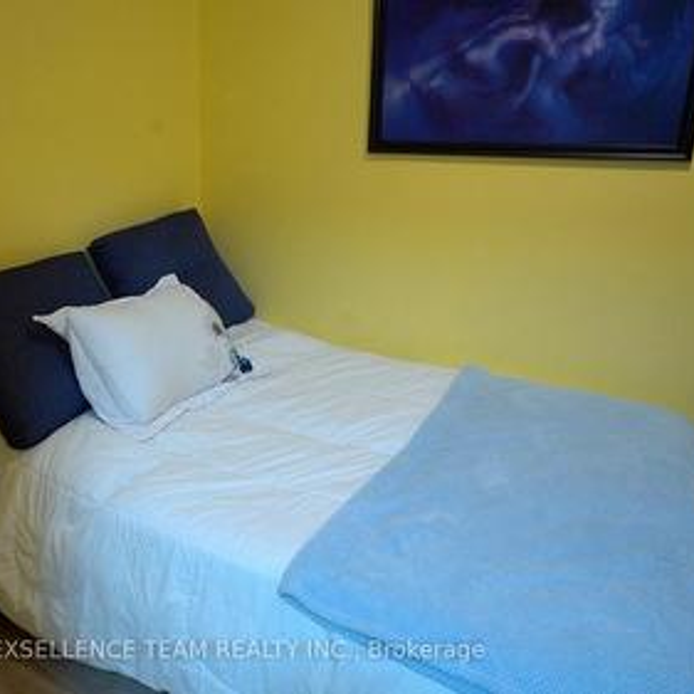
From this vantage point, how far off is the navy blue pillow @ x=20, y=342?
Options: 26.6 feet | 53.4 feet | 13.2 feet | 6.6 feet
6.6 feet
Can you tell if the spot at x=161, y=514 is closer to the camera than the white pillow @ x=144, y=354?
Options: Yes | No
Yes
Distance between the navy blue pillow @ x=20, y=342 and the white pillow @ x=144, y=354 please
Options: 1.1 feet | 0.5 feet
1.1 feet
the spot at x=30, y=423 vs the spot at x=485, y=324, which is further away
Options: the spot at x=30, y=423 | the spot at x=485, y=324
the spot at x=485, y=324
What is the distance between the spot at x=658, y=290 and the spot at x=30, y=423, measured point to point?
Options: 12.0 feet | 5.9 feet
5.9 feet
